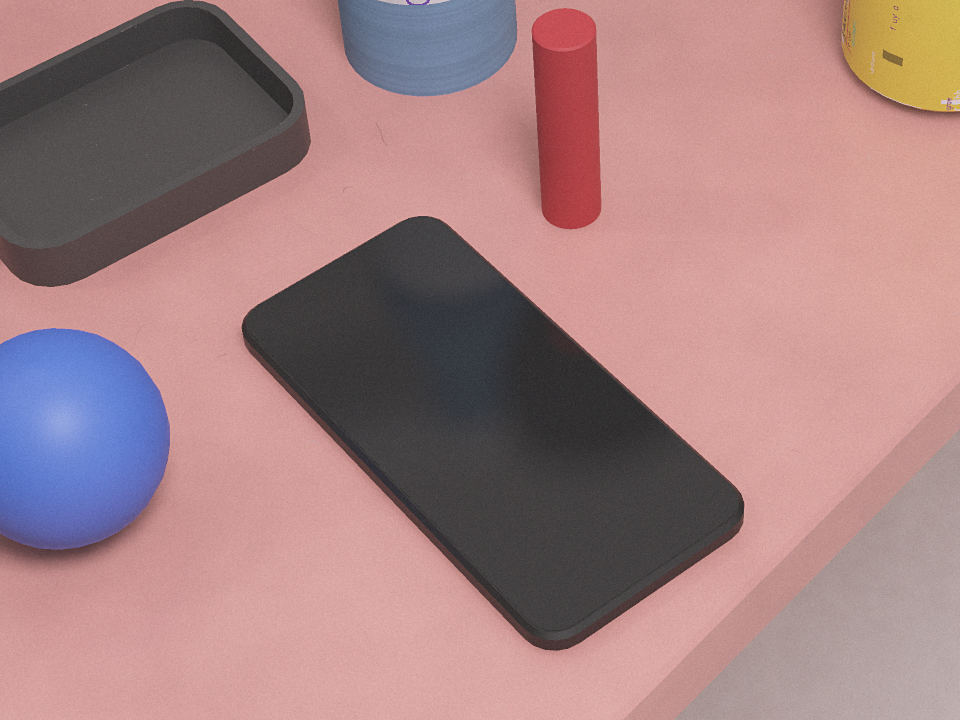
If you measured from the camera, would the ball seen at (x=76, y=438) or the tray seen at (x=138, y=139) be closer?

ball

Please report the distance between the lens and the spot at (x=543, y=515). (Unit: centimeters) Number only.

66.0

What's the range from the camera to the phone seen at (x=494, y=431) (centimeters)? Number only.

68.1

In this image, is the cylinder seen at (x=567, y=117) over 28 cm away from the camera? Write 1 for yes and 0 for no.

1

Tell me the distance from the viewpoint to the spot at (x=202, y=53). (Unit: centimeters) Number only.

80.5

What distance separates the spot at (x=52, y=126) from the camera (centimeters)? Number only.

78.6

So how far away from us is the spot at (x=555, y=615) in this picture (centimeters)? Number only.

63.8

